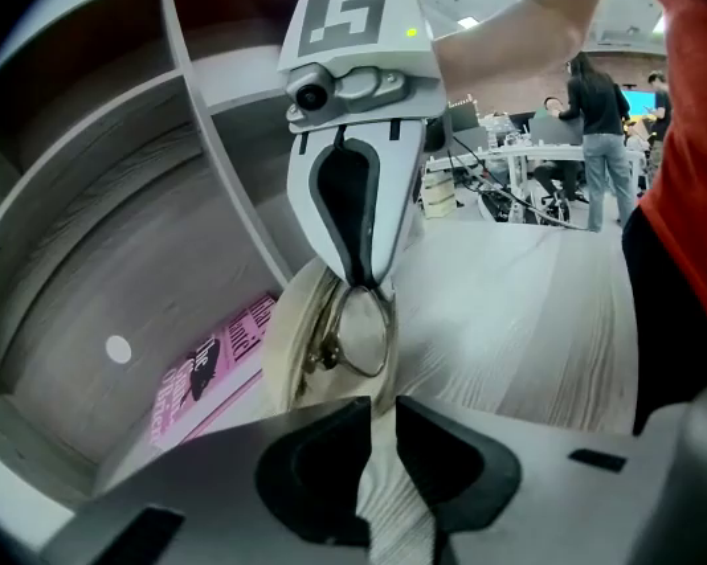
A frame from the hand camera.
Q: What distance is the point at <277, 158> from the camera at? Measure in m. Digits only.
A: 0.317
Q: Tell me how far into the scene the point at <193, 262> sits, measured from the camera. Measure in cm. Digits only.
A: 28.5
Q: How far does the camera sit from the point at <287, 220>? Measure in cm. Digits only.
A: 35.7
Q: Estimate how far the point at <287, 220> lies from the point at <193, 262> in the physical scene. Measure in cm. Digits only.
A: 17.5
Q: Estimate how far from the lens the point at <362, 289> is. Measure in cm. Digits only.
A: 12.7
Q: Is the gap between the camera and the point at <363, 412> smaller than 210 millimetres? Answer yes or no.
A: yes
